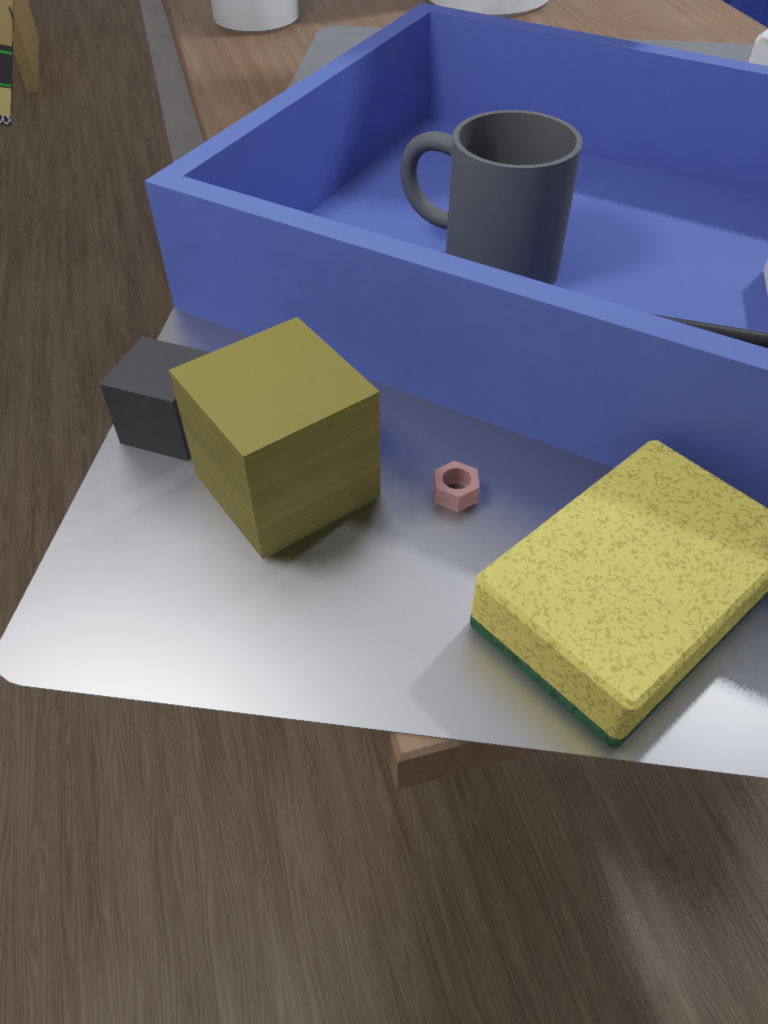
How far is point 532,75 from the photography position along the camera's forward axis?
55.6 centimetres

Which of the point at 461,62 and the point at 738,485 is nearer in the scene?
the point at 738,485

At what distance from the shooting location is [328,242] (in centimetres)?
36.9

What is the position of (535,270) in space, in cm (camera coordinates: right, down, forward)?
(8.4, -13.4, 44.8)

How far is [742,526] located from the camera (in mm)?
310

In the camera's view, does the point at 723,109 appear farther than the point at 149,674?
Yes

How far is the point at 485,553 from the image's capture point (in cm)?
34.2

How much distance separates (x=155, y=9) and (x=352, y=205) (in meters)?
1.590

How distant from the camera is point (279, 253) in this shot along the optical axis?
0.389m

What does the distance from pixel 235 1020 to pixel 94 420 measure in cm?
99.3

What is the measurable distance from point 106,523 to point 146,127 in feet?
7.311

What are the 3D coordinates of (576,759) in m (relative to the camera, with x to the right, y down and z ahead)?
(0.245, 0.316, 1.026)

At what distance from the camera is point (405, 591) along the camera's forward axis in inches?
12.95

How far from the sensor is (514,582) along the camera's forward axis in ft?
0.960

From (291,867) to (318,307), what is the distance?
75.2cm

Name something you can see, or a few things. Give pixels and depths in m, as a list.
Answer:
- sponge [627, 588]: 0.291 m
- mug [500, 195]: 0.413 m

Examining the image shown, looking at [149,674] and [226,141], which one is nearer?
[149,674]

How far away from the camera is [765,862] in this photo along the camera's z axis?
94.2 cm
